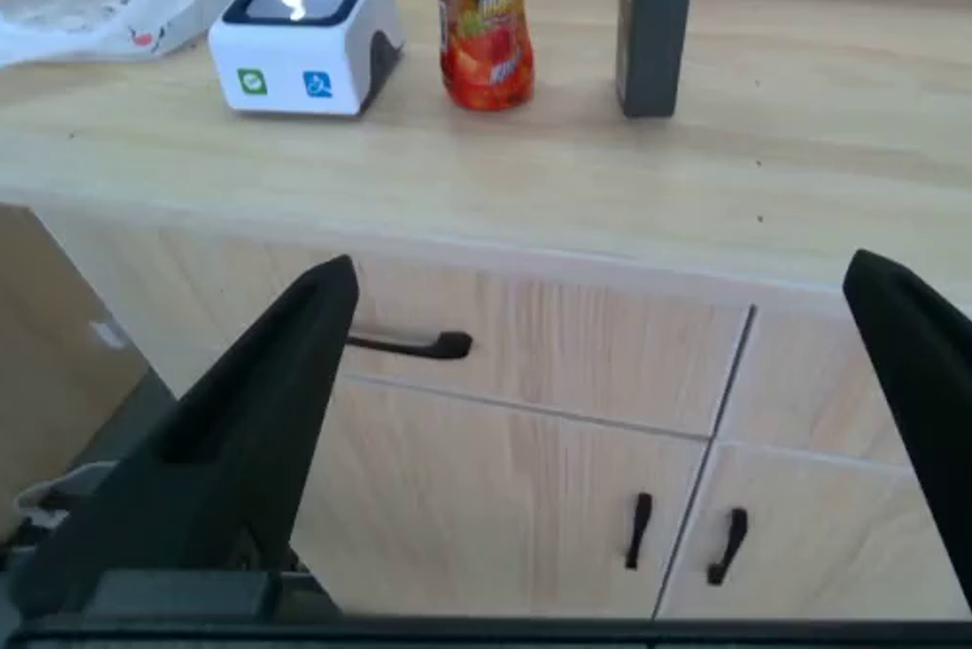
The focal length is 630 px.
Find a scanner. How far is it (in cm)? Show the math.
Location: (308, 37)
Opposite edges: (208, 36), (403, 36)
Apparent size = 403 − 208 = 195 px
True size ≈ 13.1 cm
Depth = focal length × true size ÷ apparent size = 630 × 13.1 ÷ 195 = 42.3 cm
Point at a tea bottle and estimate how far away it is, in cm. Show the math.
Location: (485, 31)
Opposite edges: (440, 32), (527, 27)
Apparent size = √((527 − 440)² + (32 − 27)²) = 87 px
True size ≈ 5.5 cm
Depth = focal length × true size ÷ apparent size = 630 × 5.5 ÷ 87 = 39.8 cm
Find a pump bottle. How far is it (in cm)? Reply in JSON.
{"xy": [653, 33], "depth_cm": 37.9}
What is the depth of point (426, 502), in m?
0.668
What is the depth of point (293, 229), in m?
0.364
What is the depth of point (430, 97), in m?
0.436
